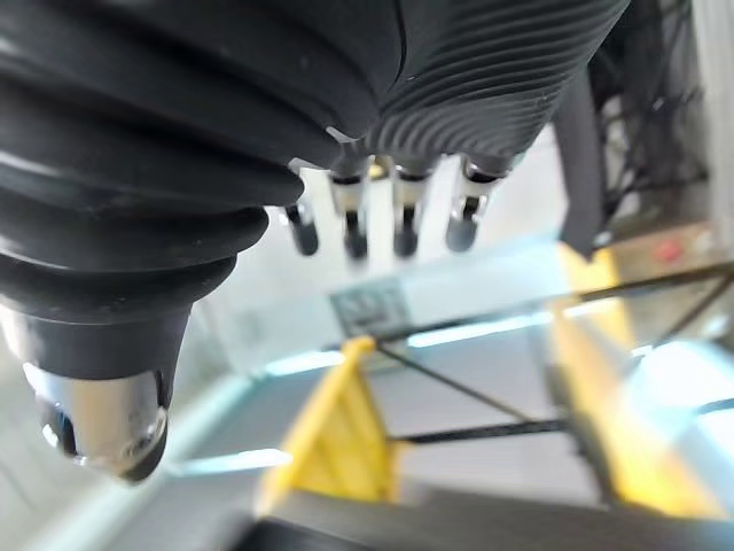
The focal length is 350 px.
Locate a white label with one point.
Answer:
[374,308]

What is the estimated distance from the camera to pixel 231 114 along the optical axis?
47mm

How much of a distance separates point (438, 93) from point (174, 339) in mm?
77

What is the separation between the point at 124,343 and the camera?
6.4 cm

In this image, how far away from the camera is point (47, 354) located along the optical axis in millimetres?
61

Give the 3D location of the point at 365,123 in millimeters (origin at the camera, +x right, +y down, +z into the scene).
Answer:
(2, -32, 66)

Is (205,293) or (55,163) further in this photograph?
(205,293)

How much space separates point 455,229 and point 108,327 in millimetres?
142

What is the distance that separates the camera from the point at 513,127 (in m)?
0.086

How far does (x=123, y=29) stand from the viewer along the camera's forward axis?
0.119 ft

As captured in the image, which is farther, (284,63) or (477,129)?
(477,129)

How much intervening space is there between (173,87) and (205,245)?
2.5cm

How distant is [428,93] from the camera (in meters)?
0.073

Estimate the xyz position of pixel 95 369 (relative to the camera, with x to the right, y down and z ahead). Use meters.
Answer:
(-0.049, 0.015, 0.065)

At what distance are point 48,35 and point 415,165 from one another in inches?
4.07

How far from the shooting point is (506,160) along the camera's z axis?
0.346ft

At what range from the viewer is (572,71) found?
0.227 ft

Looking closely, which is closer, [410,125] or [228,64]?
[228,64]
